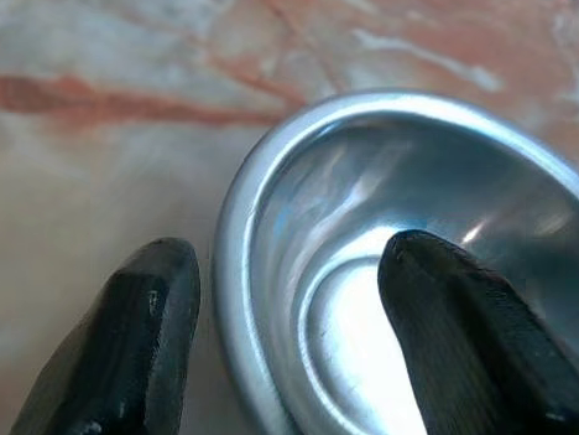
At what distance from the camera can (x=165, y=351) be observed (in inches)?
2.74

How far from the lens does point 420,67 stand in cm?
22.7

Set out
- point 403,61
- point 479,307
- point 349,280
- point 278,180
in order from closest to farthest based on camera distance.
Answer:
point 479,307, point 278,180, point 349,280, point 403,61

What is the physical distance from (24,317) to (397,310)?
0.289 ft

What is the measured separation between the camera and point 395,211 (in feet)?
0.546

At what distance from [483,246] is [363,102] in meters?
0.069

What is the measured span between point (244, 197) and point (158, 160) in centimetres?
5.6

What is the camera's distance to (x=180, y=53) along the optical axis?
0.607 feet

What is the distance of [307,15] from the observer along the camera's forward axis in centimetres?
22.3

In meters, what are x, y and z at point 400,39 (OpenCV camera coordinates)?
(0.051, -0.082, 0.235)

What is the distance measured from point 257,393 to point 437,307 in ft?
0.107

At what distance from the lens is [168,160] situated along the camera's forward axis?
157 mm

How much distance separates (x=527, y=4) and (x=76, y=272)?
28.5cm

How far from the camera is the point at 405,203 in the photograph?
166 mm

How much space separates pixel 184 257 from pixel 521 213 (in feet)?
0.377

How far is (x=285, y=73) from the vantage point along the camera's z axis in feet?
0.646

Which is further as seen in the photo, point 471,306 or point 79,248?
point 79,248

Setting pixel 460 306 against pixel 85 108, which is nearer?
pixel 460 306

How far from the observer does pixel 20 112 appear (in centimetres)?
15.0

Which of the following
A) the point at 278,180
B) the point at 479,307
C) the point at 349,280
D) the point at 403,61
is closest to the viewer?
the point at 479,307

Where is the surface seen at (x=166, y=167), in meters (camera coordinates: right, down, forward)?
(-0.038, -0.015, 0.155)

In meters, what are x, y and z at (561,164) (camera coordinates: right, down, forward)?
(0.080, -0.016, 0.155)

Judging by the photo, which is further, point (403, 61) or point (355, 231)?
point (403, 61)
